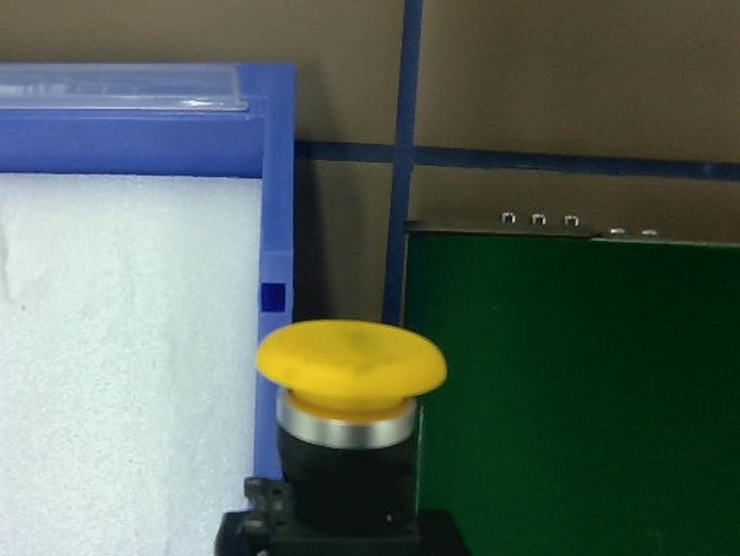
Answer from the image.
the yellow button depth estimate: 140 mm.
